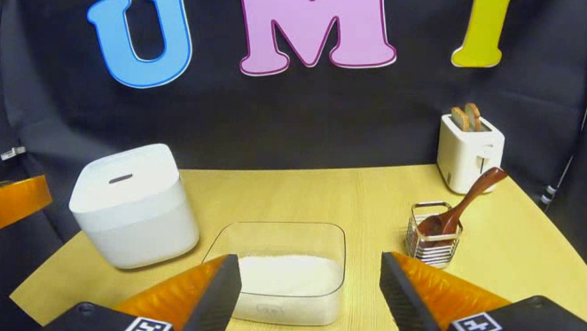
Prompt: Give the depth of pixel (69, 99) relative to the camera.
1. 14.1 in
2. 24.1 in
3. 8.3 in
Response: 2. 24.1 in

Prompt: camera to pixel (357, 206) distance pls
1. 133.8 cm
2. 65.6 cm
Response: 2. 65.6 cm

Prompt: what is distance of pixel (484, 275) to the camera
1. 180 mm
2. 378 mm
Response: 2. 378 mm

